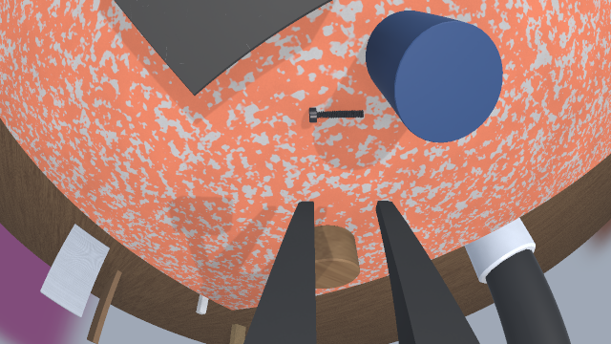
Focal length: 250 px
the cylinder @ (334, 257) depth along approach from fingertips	1.1 centimetres
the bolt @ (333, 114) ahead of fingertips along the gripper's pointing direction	3.4 centimetres
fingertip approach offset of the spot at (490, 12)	4.1 centimetres
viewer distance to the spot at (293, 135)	13.2 centimetres
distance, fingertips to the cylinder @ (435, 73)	6.7 centimetres
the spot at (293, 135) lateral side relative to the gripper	left
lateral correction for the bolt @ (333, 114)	left: 0.5 centimetres
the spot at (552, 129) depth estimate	12.4 centimetres
